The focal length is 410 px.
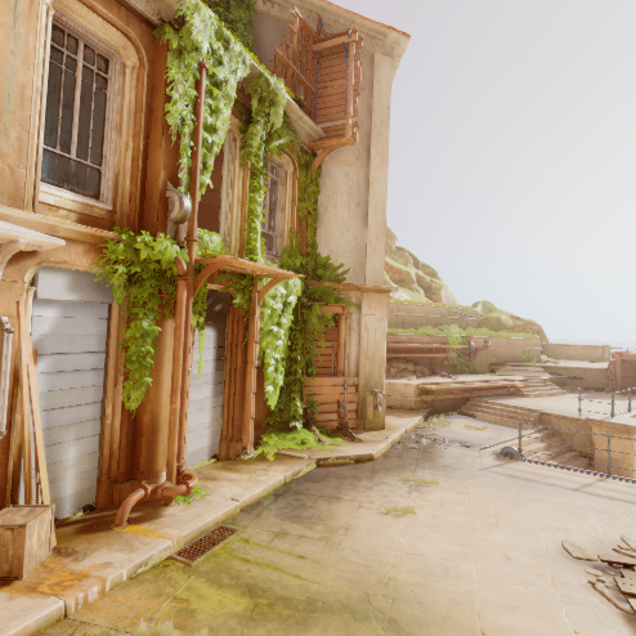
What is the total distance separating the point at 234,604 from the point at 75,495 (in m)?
3.48

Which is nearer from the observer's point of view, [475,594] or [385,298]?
[475,594]

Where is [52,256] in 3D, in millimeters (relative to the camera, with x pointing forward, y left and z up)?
(6298, 3778, 888)

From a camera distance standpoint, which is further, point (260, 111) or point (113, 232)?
point (260, 111)

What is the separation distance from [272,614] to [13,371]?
15.0 ft

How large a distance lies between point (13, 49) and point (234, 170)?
188 inches

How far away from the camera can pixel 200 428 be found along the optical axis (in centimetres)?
935

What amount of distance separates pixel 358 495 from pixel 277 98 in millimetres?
9222

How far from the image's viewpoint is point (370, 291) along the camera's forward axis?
1304cm

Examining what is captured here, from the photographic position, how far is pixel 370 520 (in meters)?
7.22

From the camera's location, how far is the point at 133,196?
7484 mm

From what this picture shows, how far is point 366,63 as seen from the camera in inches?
527

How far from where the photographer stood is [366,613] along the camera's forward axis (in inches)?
193

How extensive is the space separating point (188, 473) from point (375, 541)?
3524mm

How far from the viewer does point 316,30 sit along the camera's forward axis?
41.3ft

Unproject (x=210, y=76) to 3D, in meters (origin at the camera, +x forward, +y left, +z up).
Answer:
(8.20, 2.06, 4.73)

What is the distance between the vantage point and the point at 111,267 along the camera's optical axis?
23.1ft

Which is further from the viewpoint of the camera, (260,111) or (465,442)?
(465,442)

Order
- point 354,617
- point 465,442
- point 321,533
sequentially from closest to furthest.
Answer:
point 354,617
point 321,533
point 465,442

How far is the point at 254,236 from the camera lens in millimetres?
10199

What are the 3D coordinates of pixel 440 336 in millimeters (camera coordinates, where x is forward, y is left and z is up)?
(20069, -6209, -921)

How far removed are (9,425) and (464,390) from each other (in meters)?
15.5

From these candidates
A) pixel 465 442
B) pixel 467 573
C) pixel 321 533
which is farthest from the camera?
pixel 465 442
